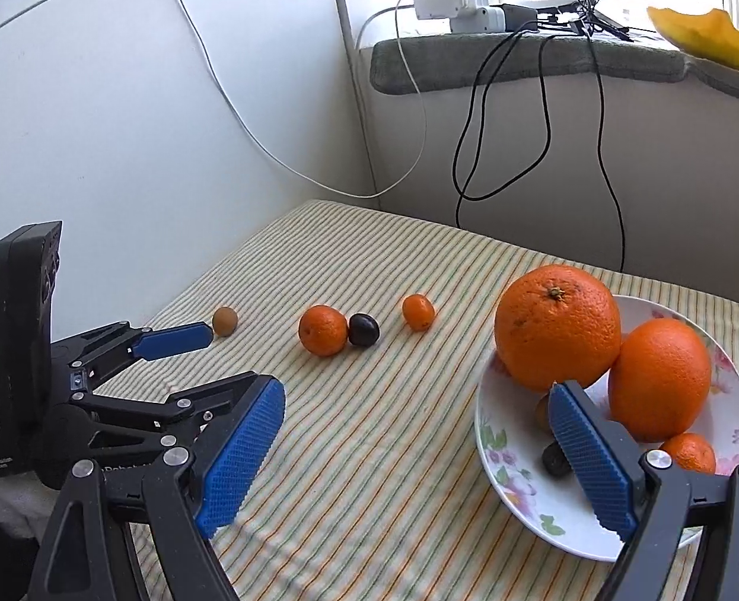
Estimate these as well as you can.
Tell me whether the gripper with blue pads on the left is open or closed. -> It is open.
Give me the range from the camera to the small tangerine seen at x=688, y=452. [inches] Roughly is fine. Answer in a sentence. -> The small tangerine seen at x=688, y=452 sits 4 inches from the camera.
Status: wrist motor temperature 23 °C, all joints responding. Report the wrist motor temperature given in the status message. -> The wrist motor temperature is 23 °C.
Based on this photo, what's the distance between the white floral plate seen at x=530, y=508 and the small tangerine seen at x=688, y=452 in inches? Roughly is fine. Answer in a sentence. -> The distance from the white floral plate seen at x=530, y=508 to the small tangerine seen at x=688, y=452 is 3 inches.
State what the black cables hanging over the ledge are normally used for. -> They are normally used to carry power or data between devices.
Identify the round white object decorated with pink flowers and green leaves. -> A floral plate.
